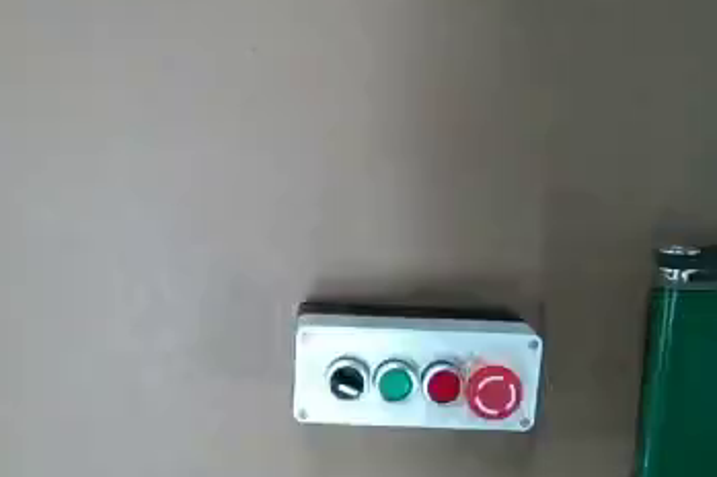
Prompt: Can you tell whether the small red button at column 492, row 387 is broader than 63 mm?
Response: No

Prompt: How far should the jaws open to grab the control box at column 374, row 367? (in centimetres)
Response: 7.7

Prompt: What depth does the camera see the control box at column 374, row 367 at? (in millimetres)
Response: 552

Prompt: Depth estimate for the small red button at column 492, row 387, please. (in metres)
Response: 0.540

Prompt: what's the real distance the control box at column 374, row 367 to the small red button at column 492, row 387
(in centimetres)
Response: 8.0

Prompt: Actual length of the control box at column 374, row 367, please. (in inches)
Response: 6.7

